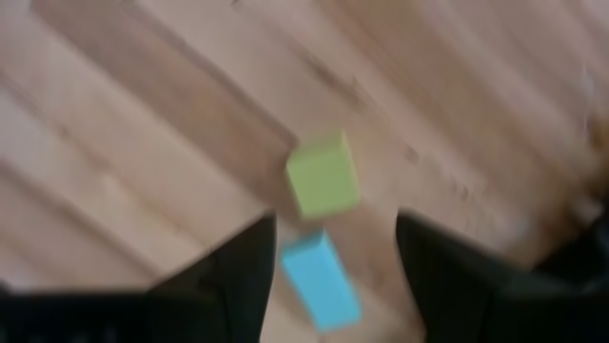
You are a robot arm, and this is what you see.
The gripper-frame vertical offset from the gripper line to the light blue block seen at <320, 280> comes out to 7 cm down.
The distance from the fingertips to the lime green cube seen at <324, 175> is 4 cm.
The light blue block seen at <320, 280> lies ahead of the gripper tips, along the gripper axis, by 6 cm.
